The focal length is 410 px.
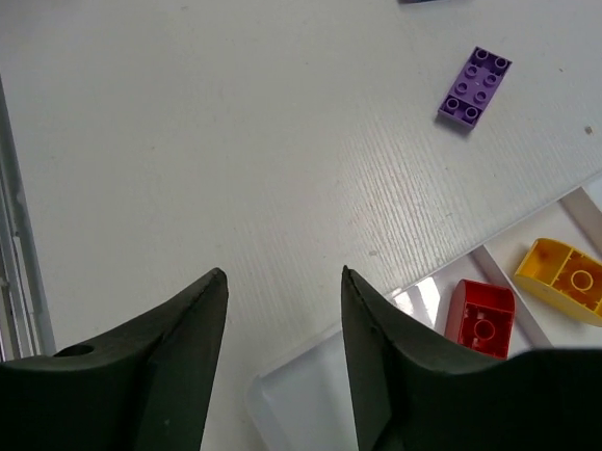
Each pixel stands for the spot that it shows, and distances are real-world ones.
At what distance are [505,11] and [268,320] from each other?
331 millimetres

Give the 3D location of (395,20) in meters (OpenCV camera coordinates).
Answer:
(0.084, -0.183, 0.363)

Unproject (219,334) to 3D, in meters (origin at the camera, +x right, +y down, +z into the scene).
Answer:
(-0.027, 0.037, 0.137)

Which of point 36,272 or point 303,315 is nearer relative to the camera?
point 303,315

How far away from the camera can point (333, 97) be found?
0.357 meters

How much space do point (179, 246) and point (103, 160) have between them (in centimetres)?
11.5

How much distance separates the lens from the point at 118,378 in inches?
2.41

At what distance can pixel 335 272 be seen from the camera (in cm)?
32.9

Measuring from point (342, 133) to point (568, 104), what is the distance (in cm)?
18.3

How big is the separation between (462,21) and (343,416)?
34.3 cm

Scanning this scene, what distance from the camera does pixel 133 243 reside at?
0.358 metres

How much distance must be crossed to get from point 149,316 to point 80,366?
0.123 feet

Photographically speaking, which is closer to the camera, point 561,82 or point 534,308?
point 534,308

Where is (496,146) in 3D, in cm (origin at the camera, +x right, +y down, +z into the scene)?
(15.8, -6.4, 33.0)

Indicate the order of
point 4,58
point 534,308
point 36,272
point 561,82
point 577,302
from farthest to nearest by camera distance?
point 4,58 > point 36,272 > point 561,82 > point 534,308 > point 577,302

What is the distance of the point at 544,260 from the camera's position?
280 millimetres

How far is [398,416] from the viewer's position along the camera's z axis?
0.068 meters

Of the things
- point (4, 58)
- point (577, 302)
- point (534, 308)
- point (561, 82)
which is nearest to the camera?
point (577, 302)

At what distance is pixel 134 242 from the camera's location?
358mm

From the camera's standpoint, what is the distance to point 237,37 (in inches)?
15.05

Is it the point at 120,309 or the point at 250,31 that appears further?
the point at 250,31

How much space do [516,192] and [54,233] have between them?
0.401 metres

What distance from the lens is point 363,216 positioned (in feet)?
1.096
